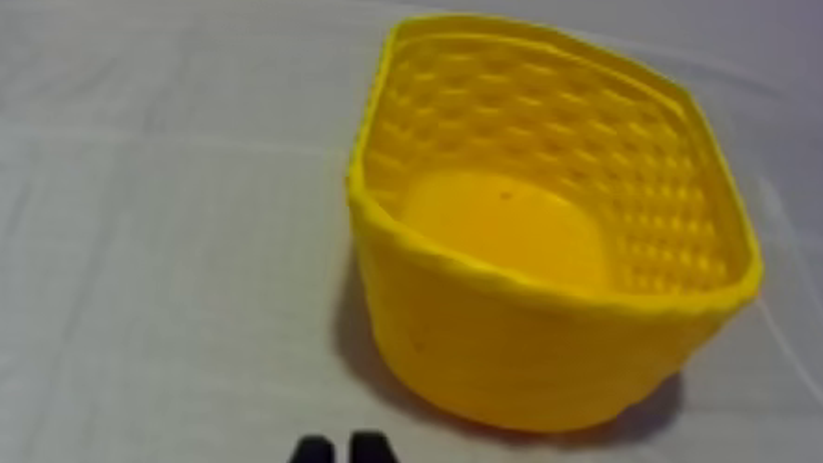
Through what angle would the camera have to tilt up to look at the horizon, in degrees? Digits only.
40
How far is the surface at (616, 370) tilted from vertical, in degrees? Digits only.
8
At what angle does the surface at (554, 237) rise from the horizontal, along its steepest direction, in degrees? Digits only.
0
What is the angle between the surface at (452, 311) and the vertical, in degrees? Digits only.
10
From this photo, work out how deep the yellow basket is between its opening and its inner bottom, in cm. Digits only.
10.3
